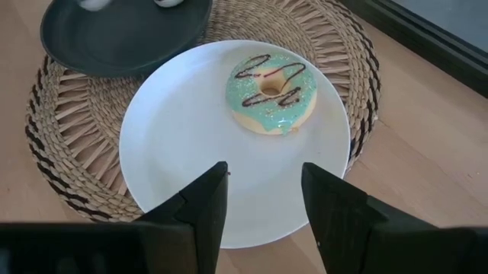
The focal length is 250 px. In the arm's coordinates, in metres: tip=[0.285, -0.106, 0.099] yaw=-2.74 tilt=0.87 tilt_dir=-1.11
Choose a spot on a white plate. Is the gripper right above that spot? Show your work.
White plate: pixel (181, 133)
Where the gripper would land: (267, 218)
Offset right in the picture: about -0.076 m
Offset up in the picture: about 0.079 m
Picture right, in the arm's axes = (cos(yaw), sin(yaw)) = (cos(-2.74), sin(-2.74)) = (-0.920, -0.391)
Picture up, in the arm's axes = (-sin(yaw), cos(yaw)) = (0.391, -0.920)
Move = offset right * picture right + offset up * picture up = -0.076 * (-0.920, -0.391) + 0.079 * (0.391, -0.920) = (0.101, -0.043) m
Target = tip + move = (0.285, -0.106) + (0.101, -0.043) = (0.386, -0.149) m
Length of the move = sqrt(0.101^2 + (-0.043)^2) = 0.110 m
Lined up (within 0.02 m)? 0.110 >= 0.02, so no
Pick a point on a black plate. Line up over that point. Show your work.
Black plate: pixel (114, 42)
Where the gripper would land: (267, 218)
Offset right in the picture: about -0.169 m
Offset up in the picture: about 0.200 m
Picture right, in the arm's axes = (cos(yaw), sin(yaw)) = (cos(-2.74), sin(-2.74)) = (-0.920, -0.391)
Picture up, in the arm's axes = (-sin(yaw), cos(yaw)) = (0.391, -0.920)
Move = offset right * picture right + offset up * picture up = -0.169 * (-0.920, -0.391) + 0.200 * (0.391, -0.920) = (0.234, -0.118) m
Target = tip + move = (0.285, -0.106) + (0.234, -0.118) = (0.519, -0.224) m
Length of the move = sqrt(0.234^2 + (-0.118)^2) = 0.262 m
Lined up before moving (within 0.02 m)? 0.262 >= 0.02, so no
